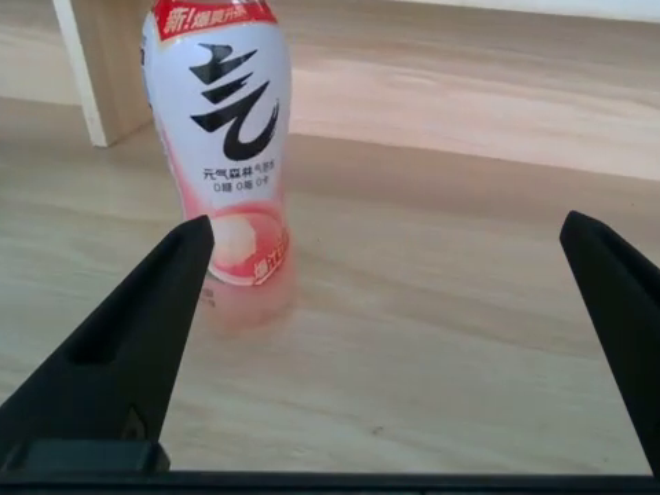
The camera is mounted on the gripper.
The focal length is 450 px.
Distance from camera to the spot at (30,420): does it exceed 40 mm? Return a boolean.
true
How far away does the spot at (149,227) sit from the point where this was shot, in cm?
Roughly 33.9 cm from the viewpoint.
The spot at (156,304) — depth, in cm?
Looks like 9.1 cm.
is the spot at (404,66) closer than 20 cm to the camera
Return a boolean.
false
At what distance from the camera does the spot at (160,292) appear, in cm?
Depth: 9.4 cm.
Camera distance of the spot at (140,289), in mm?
I'd say 95 mm.
